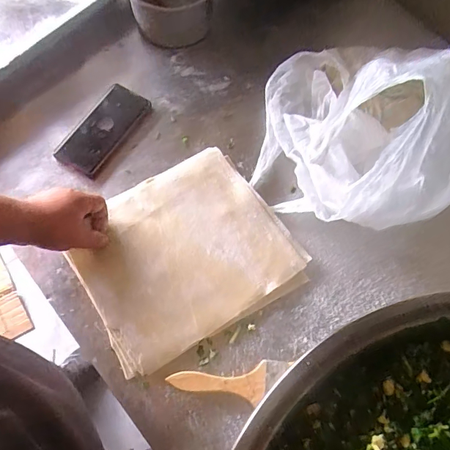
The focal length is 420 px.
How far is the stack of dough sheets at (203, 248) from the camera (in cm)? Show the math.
Endpoints: (95, 309), (269, 206)
True size: about 28.6 cm
Size in the image = sqrt((269 - 95)^2 + (309 - 206)^2) = 202 px
Distance = focal length * true size / size in the image = 420 * 28.6 / 202 = 59.5 cm
